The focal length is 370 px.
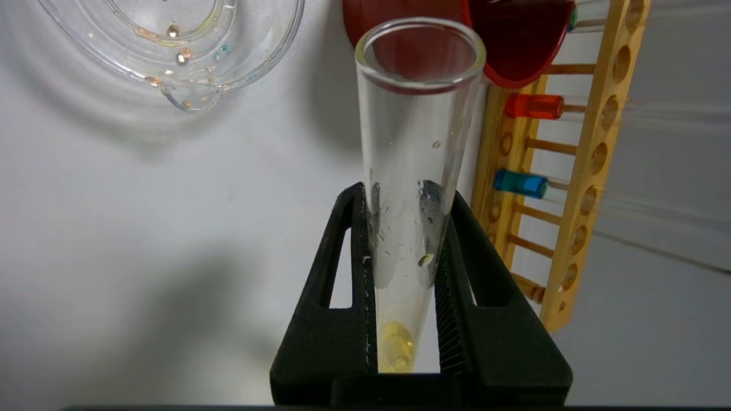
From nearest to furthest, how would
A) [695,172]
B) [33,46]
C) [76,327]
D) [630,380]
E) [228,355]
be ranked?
1. [33,46]
2. [76,327]
3. [228,355]
4. [695,172]
5. [630,380]

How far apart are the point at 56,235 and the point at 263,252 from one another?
0.093m

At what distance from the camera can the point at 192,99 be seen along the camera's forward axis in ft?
0.558

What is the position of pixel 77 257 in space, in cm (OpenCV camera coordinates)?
(-12.5, 2.0, 15.9)

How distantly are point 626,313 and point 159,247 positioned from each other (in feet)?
1.595

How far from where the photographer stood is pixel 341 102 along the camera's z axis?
218mm

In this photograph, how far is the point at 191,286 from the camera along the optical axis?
0.193 metres

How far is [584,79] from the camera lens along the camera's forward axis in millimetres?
379

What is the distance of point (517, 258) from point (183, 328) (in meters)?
0.332

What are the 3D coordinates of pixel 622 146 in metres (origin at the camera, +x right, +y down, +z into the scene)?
(0.285, -0.071, 0.413)

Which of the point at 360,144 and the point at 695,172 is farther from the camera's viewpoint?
the point at 695,172

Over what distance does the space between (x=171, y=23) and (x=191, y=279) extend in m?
0.121

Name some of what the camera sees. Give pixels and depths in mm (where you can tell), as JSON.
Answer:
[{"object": "wooden rack", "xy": [594, 160], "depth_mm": 257}, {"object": "blue tube", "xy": [523, 184], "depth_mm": 289}, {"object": "yellow tube", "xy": [408, 200]}]

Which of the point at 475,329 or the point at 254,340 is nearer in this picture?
the point at 475,329

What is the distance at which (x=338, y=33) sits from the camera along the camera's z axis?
205 mm

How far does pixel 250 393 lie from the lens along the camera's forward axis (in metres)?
0.236

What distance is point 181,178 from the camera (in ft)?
0.579

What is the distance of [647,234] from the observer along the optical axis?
0.404 meters
